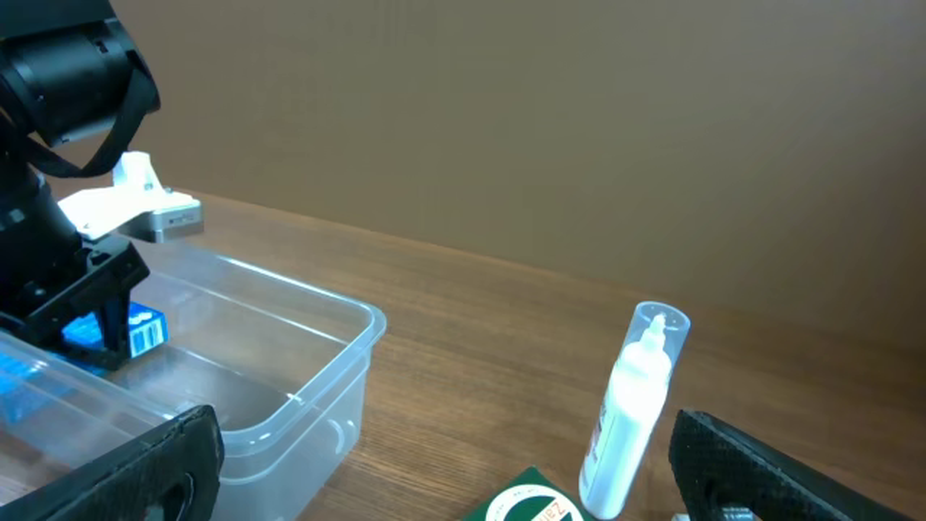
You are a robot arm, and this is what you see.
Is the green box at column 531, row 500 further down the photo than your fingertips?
Yes.
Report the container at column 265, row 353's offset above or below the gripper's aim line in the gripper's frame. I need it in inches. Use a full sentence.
The up/down offset of the container at column 265, row 353 from the tool axis, in the tool frame, is 5.8 in down.
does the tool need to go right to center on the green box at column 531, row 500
Yes
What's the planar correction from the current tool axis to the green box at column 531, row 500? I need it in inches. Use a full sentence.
To center the green box at column 531, row 500 on the tool axis, the gripper moves 1.6 in right and 6.6 in down.
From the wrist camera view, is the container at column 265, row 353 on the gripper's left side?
Yes
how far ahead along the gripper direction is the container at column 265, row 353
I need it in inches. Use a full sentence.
Measured along the approach axis, the fingertips are short of the container at column 265, row 353 by 9.0 in.
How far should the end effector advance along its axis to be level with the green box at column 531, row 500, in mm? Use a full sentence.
In the gripper's forward direction, the gap from the tips to the green box at column 531, row 500 measures 117 mm.
